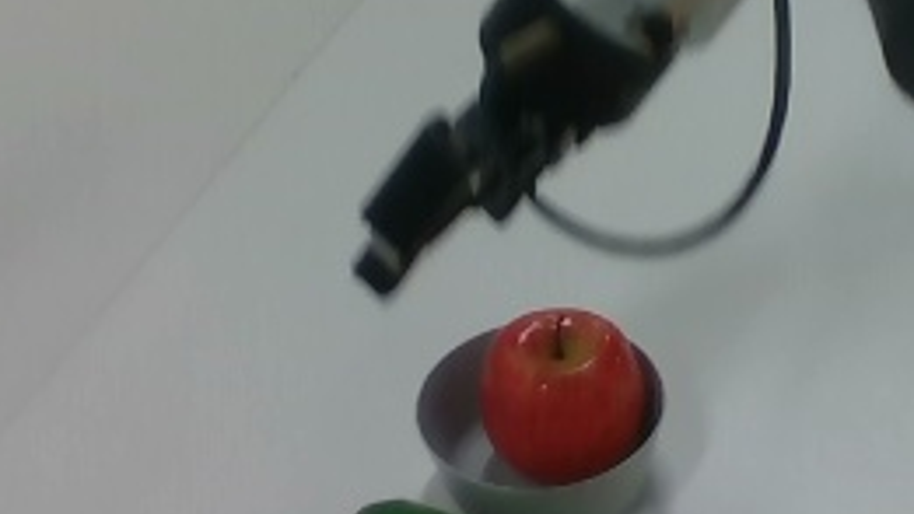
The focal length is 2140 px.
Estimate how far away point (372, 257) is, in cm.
87.4
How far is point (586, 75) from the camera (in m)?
0.819
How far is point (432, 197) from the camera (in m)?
0.828
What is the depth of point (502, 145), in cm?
84.4
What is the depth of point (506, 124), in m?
0.839
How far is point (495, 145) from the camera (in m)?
0.842
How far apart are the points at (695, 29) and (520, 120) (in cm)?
8.3
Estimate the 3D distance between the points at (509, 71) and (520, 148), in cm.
4.3
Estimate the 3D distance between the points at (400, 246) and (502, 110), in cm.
6.7
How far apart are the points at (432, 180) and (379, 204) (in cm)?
2.8
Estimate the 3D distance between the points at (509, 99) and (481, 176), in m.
0.048
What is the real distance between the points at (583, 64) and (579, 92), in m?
0.013
